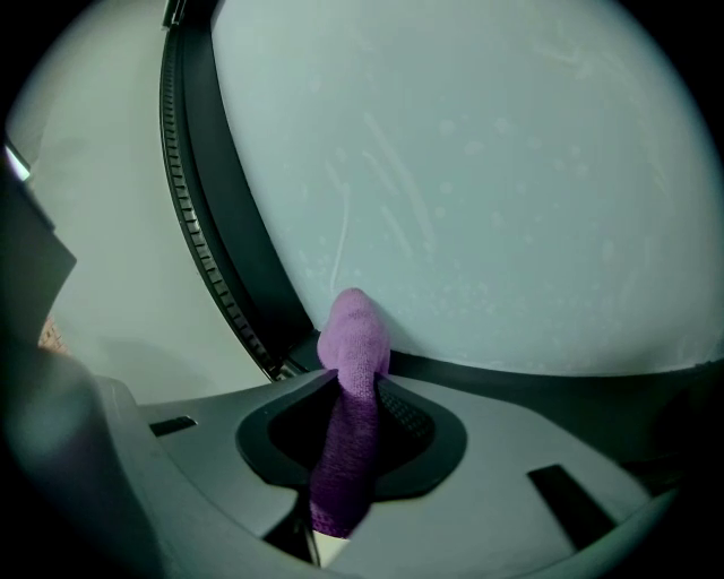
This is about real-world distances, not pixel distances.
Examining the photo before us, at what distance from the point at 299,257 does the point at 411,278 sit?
121 mm

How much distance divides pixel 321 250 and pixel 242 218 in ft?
0.388

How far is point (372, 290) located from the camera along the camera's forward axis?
0.127m

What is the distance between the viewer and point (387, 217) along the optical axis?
91 millimetres

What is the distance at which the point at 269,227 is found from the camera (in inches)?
7.06

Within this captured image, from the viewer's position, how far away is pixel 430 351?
12.1 centimetres

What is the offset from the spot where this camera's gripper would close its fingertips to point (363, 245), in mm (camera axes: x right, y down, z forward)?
(8, -81, 6)

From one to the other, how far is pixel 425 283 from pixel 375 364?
5.9cm

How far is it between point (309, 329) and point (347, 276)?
0.129m

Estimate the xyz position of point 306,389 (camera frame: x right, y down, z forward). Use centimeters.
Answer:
(-2.9, 5.2, 7.7)

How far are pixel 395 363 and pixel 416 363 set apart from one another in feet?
0.062

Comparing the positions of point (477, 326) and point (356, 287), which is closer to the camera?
point (477, 326)

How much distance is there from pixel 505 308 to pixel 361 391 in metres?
0.091

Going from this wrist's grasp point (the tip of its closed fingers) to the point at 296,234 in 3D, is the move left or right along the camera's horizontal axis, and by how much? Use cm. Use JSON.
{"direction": "left", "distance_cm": 5.6}

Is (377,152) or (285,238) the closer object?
(377,152)

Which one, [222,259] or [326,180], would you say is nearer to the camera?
[326,180]

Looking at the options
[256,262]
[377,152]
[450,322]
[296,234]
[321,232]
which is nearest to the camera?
[377,152]

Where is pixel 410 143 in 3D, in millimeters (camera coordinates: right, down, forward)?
(21, -66, 63)

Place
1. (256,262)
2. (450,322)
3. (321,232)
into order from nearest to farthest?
(450,322)
(321,232)
(256,262)

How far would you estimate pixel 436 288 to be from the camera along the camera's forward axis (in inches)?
3.70

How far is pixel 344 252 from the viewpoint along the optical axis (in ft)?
0.416

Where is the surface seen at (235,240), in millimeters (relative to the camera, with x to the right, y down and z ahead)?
(-145, -54, 165)

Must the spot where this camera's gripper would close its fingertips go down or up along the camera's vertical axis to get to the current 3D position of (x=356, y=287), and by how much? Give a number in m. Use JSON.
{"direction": "up", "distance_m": 0.053}

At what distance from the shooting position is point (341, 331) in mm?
117

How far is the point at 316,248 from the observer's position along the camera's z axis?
14.6 centimetres

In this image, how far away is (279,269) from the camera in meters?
0.199

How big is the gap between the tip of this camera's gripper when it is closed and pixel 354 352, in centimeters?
1.3
